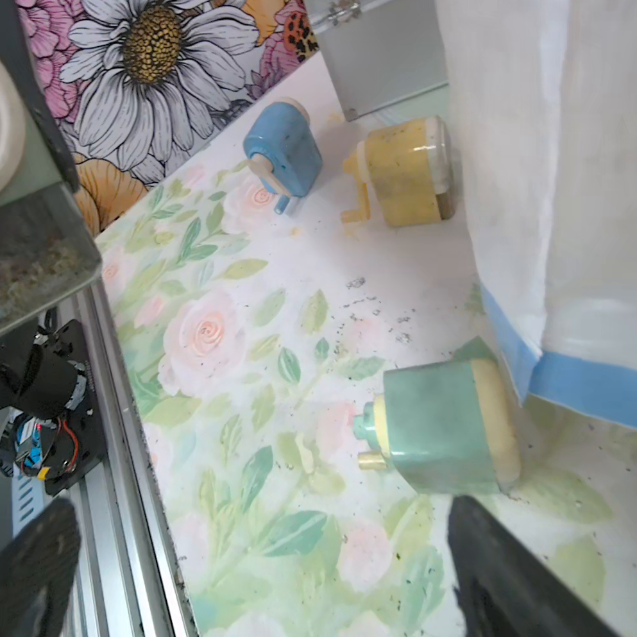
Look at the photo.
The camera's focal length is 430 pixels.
Input: How far is the yellow sharpener at pixel (404, 170) beyond where the jaws currently end, along the gripper axis (centimeters)? Format: JSON
Output: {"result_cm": 29.8}
Input: What forward advance puts the fingertips level with the blue sharpener at pixel (283, 151) (centimeters)? Format: JSON
Output: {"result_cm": 38.7}
Input: How far do I shift left or right to line up with the yellow sharpener at pixel (404, 170) (centimeters)? Format: JSON Count right as positive.
Output: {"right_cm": 11.7}
Input: To get my fingers lined up with the blue sharpener at pixel (283, 151), which way and how far do I move sideways (centimeters)? Format: JSON Count right as positive.
Output: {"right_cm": 1.8}
